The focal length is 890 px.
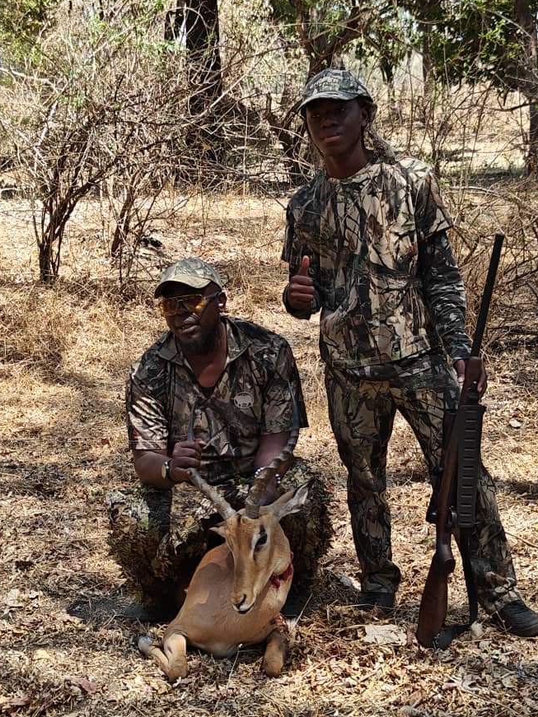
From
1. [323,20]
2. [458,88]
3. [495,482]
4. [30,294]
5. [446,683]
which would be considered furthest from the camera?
[323,20]

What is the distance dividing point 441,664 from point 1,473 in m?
3.78

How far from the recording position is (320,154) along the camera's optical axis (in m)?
3.99

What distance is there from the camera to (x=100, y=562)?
5.20m

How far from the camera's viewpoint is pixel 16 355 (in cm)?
869

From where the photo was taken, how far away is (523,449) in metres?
6.51

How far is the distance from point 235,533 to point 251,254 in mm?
7764

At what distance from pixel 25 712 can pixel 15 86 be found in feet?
22.6

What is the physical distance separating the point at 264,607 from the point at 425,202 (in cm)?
190

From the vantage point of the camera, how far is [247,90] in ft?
31.9

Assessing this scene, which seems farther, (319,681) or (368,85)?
(368,85)

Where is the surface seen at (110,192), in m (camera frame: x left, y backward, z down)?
(1.65, -9.25, -1.73)

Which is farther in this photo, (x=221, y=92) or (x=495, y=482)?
(x=221, y=92)

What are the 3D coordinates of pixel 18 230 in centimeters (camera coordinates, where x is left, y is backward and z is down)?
(367, -1301, -188)

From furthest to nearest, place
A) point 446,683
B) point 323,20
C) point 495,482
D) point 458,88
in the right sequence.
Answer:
point 323,20 → point 458,88 → point 495,482 → point 446,683

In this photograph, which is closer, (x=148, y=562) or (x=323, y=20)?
(x=148, y=562)

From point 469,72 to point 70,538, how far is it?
19.1ft

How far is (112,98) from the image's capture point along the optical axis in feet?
28.8

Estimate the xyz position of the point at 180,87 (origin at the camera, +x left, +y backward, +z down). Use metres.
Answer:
(0.90, -9.08, -2.76)

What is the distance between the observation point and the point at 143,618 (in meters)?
4.40

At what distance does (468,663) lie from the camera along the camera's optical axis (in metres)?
3.90

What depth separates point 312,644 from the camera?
410 centimetres

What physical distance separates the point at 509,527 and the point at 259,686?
2.17 m
